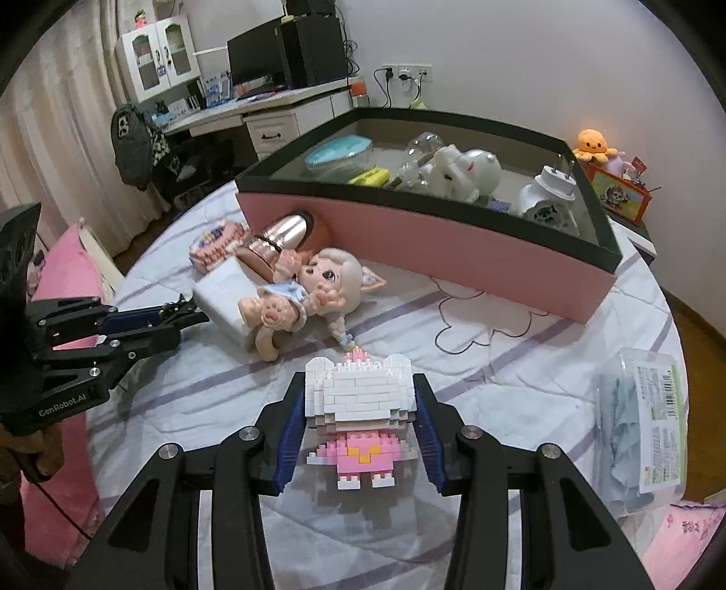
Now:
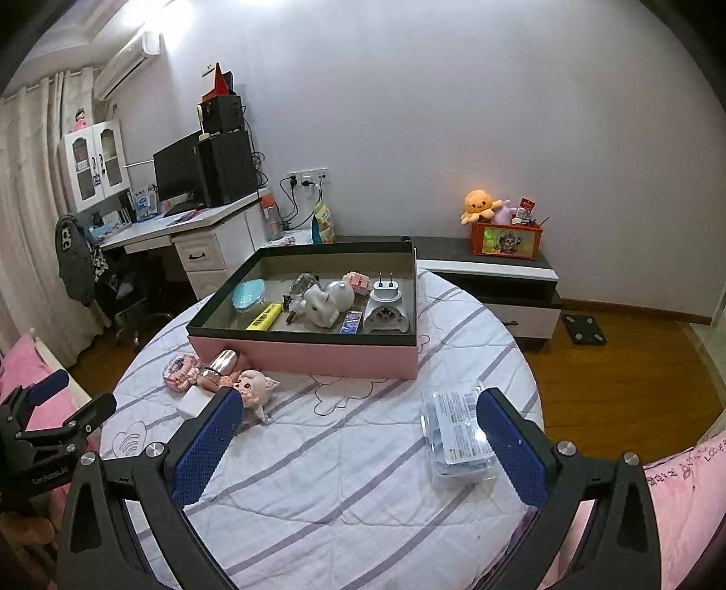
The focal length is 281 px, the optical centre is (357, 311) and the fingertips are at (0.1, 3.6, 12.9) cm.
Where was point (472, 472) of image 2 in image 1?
[645, 506]
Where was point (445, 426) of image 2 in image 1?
[645, 424]
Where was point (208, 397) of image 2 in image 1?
[253, 284]
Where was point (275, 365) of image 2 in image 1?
[375, 251]
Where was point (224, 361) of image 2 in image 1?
[290, 230]
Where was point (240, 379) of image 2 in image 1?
[316, 261]
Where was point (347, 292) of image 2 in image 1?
[494, 170]
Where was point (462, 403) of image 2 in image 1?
[660, 390]
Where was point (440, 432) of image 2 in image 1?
[630, 431]
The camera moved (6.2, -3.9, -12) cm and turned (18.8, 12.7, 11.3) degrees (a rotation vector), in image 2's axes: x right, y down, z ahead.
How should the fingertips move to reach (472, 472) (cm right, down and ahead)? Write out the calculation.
Same point in image 1: (645, 506)
Lens distortion: too large to triangulate
Depth by eye ≈ 17.1 cm
Right of the camera ≈ 8.6 cm
Down from the camera ≈ 12.0 cm
Offset = (right, down, depth) - fingertips = (8.6, 12.0, 17.1) - (0.1, 3.6, 12.9) = (8.5, 8.4, 4.2) cm
Is that point where the fingertips would close? no
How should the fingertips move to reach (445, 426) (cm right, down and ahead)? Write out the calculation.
Same point in image 1: (645, 424)
Lens distortion: too large to triangulate
Depth by eye ≈ 20.2 cm
Right of the camera ≈ 7.0 cm
Down from the camera ≈ 9.2 cm
Offset = (right, down, depth) - fingertips = (7.0, 9.2, 20.2) - (0.1, 3.6, 12.9) = (6.9, 5.6, 7.3) cm
Is that point where the fingertips would close? no
